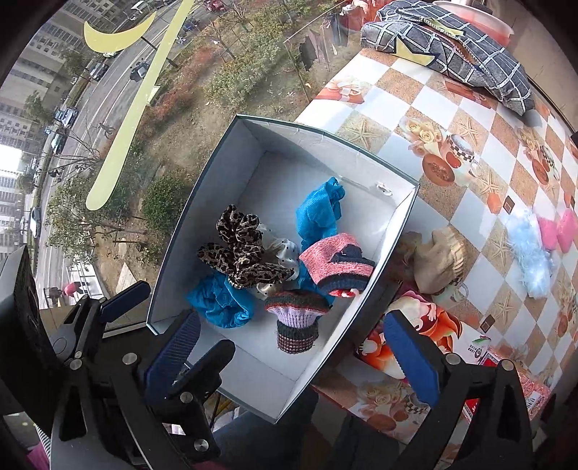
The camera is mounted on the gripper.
The spot at pixel (x=176, y=239) vs the spot at pixel (x=436, y=330): is the first one farther from the camera? (yes/no) -> Yes.
The spot at pixel (x=264, y=231) is how far from the camera? -> 27.8cm.
closest to cam between the spot at pixel (x=186, y=209) and the spot at pixel (x=268, y=358)? -> The spot at pixel (x=186, y=209).
